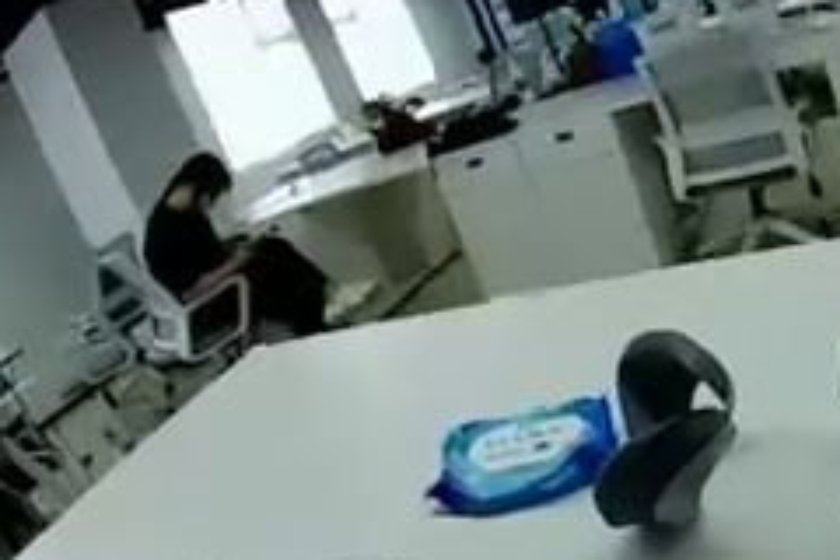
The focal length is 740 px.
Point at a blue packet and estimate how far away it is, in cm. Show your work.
Position in the image: (530, 460)
Endpoints: (438, 477), (616, 439)
Size in the image = √((616 - 438)² + (477 - 439)²) = 182 px
Actual size ≈ 16.8 cm
Depth = focal length · actual size / size in the image = 740 · 16.8 / 182 = 68.3 cm
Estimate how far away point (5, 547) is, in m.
2.69
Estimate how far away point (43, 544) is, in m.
1.01
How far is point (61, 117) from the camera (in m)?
4.25
